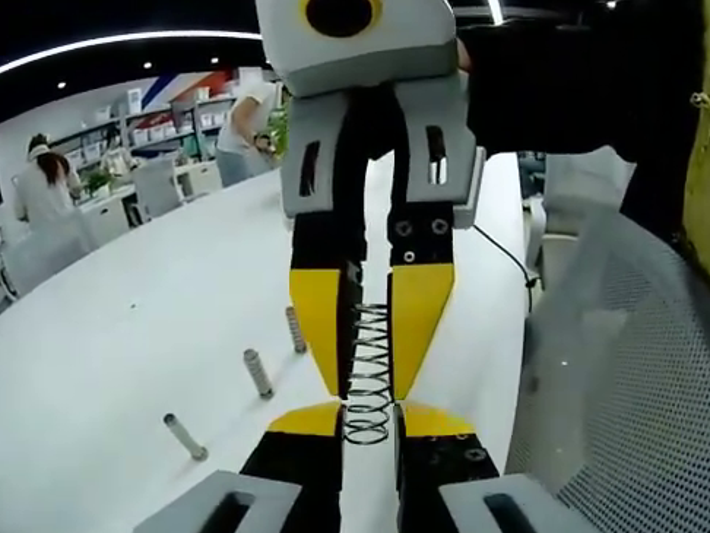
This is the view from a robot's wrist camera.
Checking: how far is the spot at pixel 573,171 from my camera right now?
About 99.7 centimetres
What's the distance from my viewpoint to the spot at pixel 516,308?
About 35.8 centimetres
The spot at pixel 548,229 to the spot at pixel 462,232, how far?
About 85.0 centimetres
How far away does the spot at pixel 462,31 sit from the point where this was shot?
About 16.5 centimetres
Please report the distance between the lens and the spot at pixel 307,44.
About 9.4 centimetres
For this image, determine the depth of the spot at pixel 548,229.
About 115.1 centimetres
